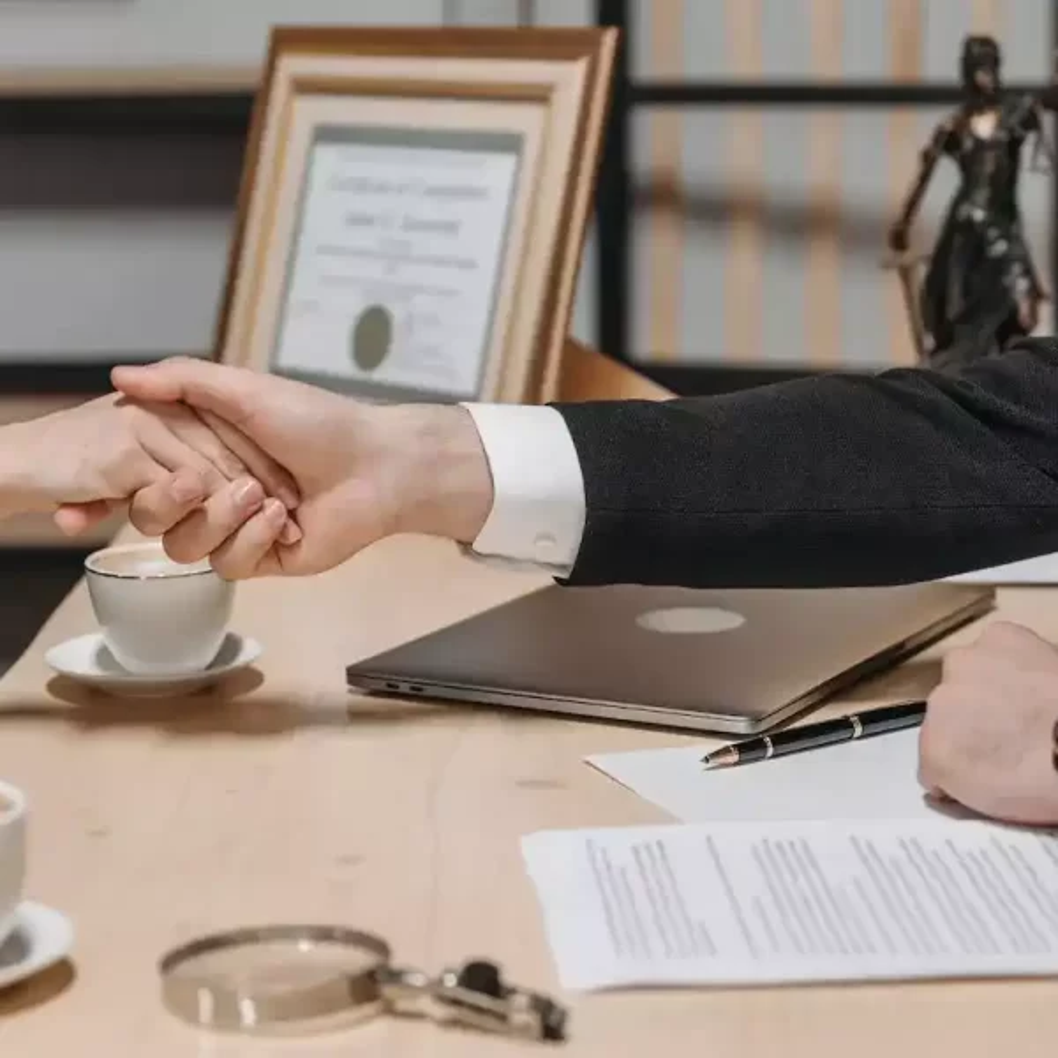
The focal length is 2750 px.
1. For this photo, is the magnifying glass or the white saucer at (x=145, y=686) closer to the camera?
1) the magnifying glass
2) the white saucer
1) the magnifying glass
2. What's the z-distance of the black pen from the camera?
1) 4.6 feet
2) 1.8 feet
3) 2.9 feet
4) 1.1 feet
1) 4.6 feet
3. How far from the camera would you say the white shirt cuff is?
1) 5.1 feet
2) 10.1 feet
1) 5.1 feet
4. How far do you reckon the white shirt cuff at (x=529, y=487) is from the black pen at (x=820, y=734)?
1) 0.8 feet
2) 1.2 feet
1) 0.8 feet
